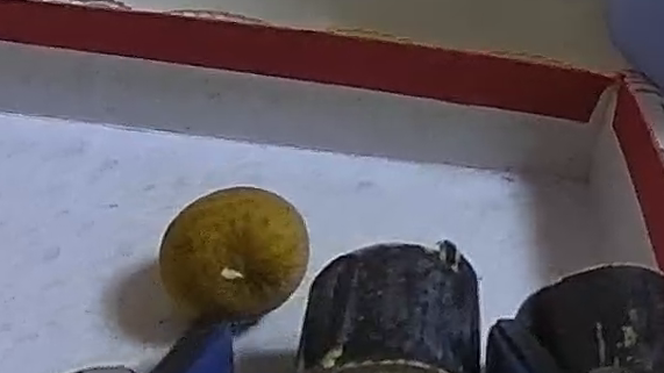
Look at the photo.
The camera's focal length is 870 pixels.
Question: In image coordinates, is the yellow-green fruit @ x=234, y=252 located right or left of the dark cylindrical chunk?
Answer: left

Question: Do you think the yellow-green fruit @ x=234, y=252 is too wide for the gripper fingers if they open to 20 mm?
Answer: Yes

Question: With respect to the picture, does the dark cylindrical chunk head down or up to reach the yellow-green fruit @ x=234, y=252?
Answer: up

